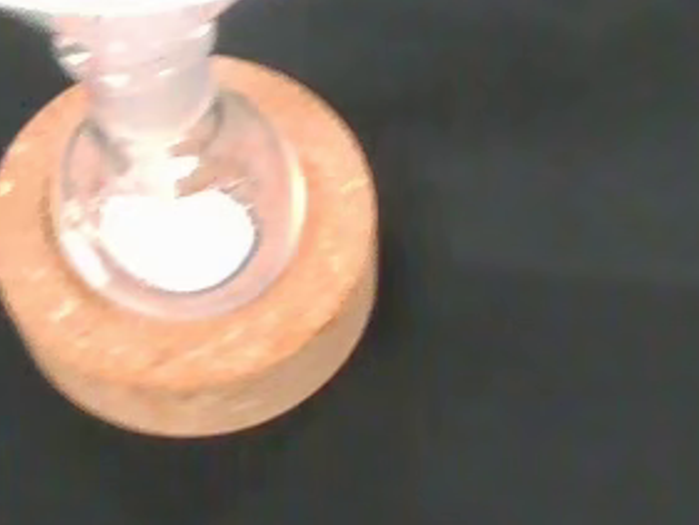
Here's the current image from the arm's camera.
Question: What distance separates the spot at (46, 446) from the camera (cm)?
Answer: 32.5 centimeters.

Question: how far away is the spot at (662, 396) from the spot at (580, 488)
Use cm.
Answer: 2.9 centimeters.

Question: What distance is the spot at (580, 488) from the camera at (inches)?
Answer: 12.6 inches.

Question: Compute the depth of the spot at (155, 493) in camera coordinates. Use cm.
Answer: 32.0 centimeters.

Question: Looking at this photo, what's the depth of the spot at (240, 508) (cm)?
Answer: 31.9 centimeters.

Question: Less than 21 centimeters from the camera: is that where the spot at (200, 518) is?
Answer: No.

